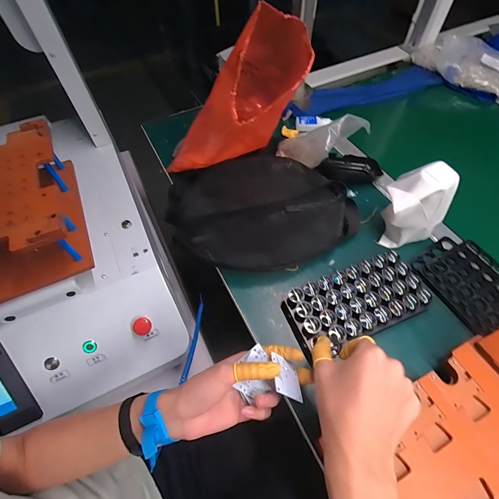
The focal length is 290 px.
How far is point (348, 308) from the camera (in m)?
0.402
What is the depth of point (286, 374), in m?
0.326
